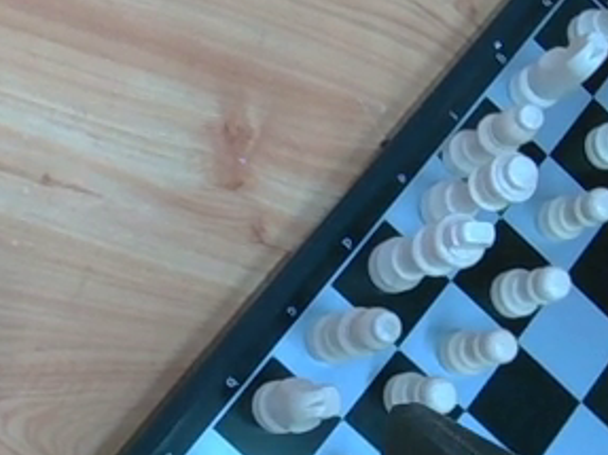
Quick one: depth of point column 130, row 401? Close to 29.4 cm.
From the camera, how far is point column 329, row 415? 27.3 cm.
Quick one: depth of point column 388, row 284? About 31.4 cm from the camera.
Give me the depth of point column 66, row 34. The depth is 31.4 cm.
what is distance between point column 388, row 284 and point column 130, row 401 It's about 9.4 cm.
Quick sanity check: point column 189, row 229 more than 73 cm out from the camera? Nope.
